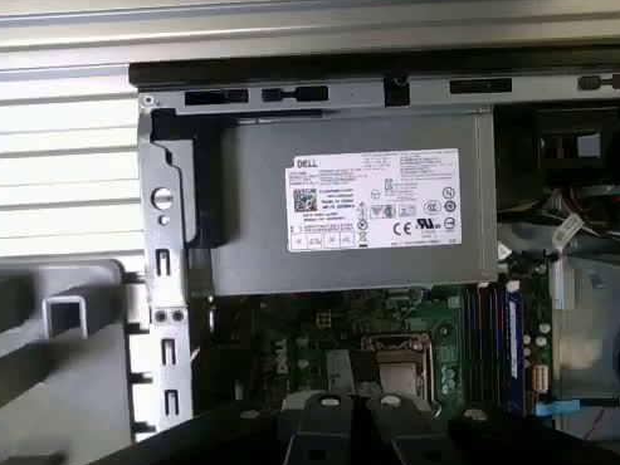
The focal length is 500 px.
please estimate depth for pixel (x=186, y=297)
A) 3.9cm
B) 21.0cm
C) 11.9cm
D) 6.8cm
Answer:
B
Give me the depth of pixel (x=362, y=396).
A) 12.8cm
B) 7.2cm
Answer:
A
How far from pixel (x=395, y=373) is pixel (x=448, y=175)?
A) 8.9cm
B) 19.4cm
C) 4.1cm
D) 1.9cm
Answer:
B
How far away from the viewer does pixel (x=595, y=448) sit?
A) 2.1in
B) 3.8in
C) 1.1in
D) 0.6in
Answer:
B
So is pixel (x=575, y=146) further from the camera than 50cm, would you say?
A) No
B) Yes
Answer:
A
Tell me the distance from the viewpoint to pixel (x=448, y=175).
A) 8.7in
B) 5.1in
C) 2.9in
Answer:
A
